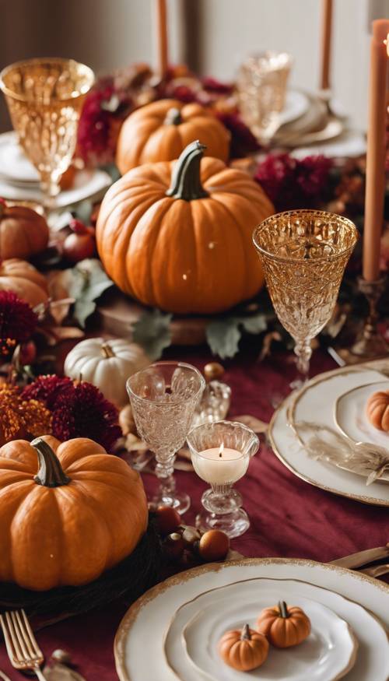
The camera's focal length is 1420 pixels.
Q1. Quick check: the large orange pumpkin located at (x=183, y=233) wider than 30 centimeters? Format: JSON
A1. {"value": false}

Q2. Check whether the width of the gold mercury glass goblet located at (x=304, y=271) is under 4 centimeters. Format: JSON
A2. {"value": false}

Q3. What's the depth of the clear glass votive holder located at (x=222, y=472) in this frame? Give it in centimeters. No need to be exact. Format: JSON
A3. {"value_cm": 129}

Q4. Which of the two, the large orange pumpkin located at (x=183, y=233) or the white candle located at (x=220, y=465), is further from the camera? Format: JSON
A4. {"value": "large orange pumpkin"}

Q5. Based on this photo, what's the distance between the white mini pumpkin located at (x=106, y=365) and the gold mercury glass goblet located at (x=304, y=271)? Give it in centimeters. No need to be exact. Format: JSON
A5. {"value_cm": 25}

